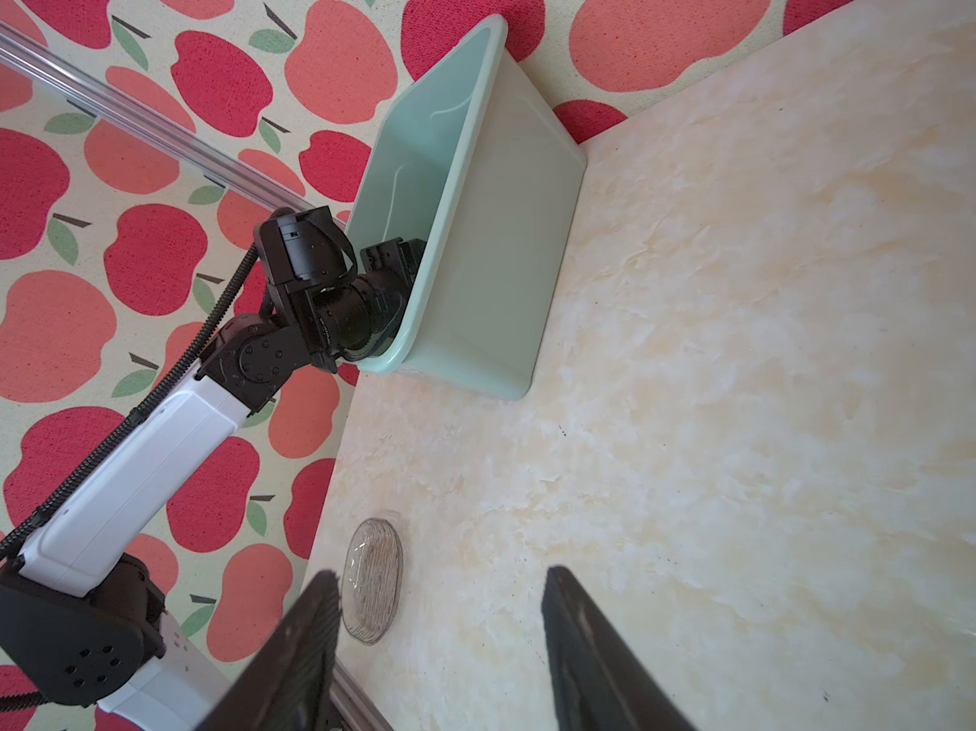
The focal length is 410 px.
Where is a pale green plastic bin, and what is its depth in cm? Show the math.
Location: (472, 178)
Edges: (421, 375), (504, 48)
Span in pixels = √((504 − 421)² + (375 − 48)²) = 337 px
True span ≈ 31.3 cm
Depth = focal length × true span / span in pixels = 410 × 31.3 / 337 = 38.1 cm
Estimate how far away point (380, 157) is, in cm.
59.0
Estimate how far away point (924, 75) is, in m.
0.288
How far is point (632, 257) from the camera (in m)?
0.428
